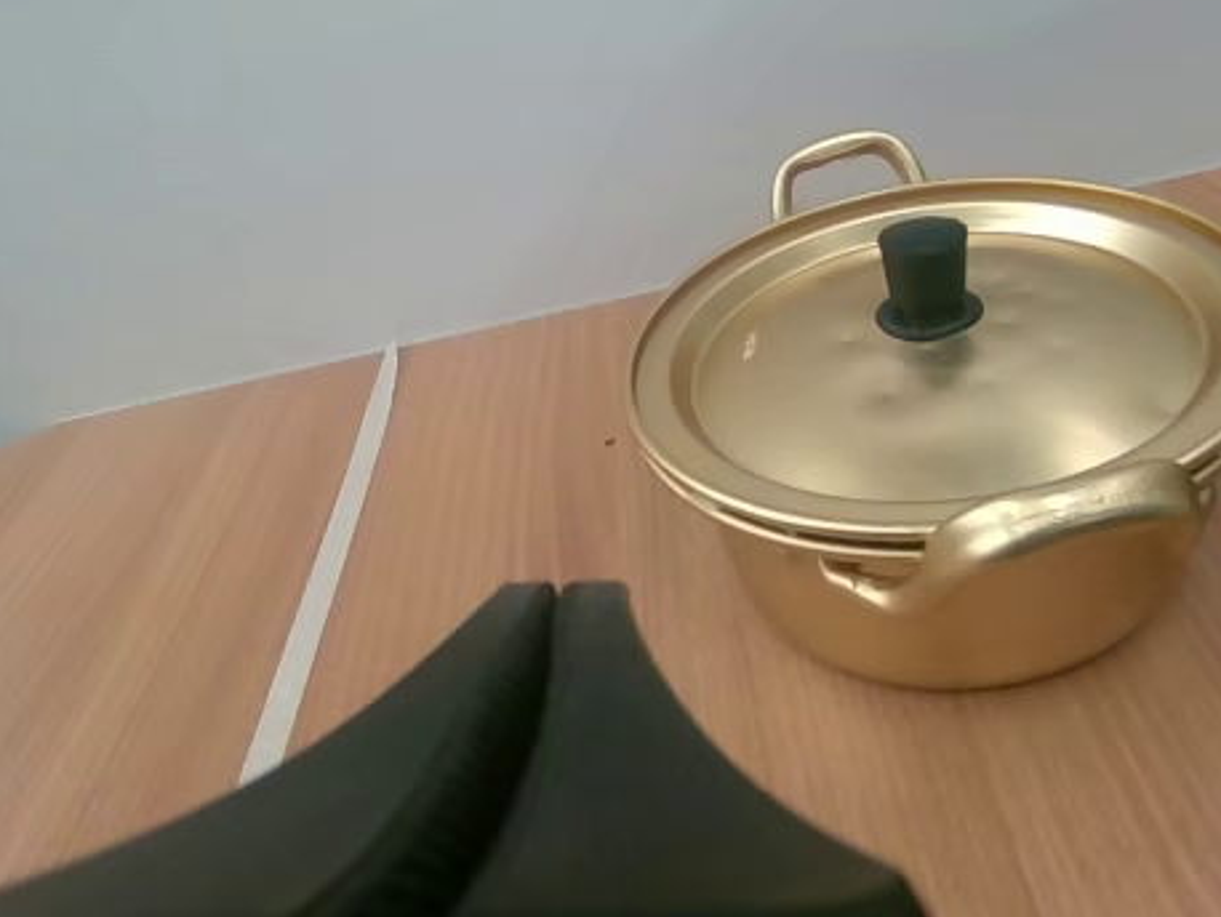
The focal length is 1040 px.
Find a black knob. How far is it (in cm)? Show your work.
Position in the image: (929, 281)
Opposite edges: (929, 217), (929, 339)
Size in pixels = 339 - 217 = 122 px
Physical size ~ 3.2 cm
Depth = focal length * physical size / size in pixels = 1040 * 3.2 / 122 = 27.3 cm
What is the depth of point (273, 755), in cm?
30.1
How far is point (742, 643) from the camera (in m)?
0.30
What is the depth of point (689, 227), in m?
0.48
